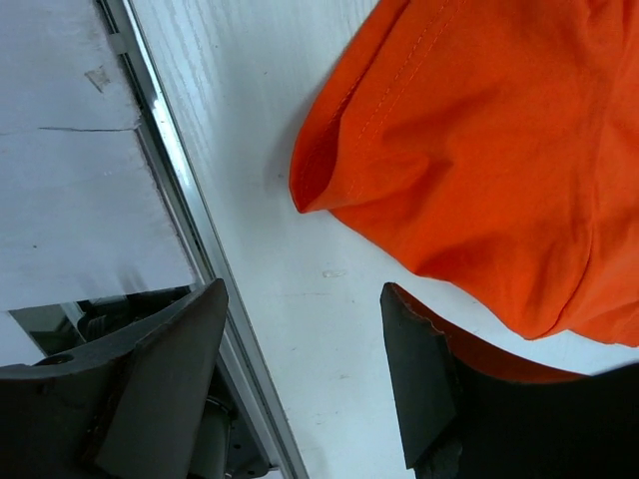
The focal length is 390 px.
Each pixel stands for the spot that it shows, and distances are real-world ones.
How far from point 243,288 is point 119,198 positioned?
83mm

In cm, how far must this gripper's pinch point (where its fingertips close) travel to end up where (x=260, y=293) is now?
9.0

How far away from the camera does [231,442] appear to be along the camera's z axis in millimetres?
299

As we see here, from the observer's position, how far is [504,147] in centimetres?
19.2

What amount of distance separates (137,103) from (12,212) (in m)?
0.091

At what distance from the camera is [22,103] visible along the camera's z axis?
6.54 inches

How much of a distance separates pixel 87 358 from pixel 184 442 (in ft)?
0.151

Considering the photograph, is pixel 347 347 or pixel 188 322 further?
pixel 347 347

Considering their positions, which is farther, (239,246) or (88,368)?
(239,246)

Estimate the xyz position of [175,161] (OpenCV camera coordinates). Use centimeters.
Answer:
(-7.0, -4.1, 18.8)

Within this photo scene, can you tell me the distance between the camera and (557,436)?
49 mm

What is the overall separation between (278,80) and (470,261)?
136mm

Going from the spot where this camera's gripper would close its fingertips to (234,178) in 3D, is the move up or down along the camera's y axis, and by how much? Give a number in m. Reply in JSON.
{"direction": "up", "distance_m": 0.050}

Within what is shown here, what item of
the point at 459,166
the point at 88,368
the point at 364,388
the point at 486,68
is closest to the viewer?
the point at 88,368

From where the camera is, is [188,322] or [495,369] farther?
[188,322]

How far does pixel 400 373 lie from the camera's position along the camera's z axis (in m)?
0.119

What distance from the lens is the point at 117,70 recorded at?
16.0cm

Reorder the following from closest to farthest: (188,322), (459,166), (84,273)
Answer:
(188,322) < (459,166) < (84,273)

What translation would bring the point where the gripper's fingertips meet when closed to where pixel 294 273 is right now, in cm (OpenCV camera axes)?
(-0.9, 0.0, 7.9)

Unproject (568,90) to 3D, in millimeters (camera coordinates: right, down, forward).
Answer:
(114, -71, 178)

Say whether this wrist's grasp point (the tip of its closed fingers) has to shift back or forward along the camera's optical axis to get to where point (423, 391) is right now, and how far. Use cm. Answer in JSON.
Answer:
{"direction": "back", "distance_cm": 5.4}

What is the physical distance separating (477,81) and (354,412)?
246mm

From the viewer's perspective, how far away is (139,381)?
0.078 meters

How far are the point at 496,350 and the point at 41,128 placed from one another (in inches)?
7.85

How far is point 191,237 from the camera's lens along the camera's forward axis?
0.690 ft

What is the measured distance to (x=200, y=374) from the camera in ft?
0.386

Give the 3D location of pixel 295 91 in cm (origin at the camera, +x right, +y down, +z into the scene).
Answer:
(-1.1, -6.9, 17.4)
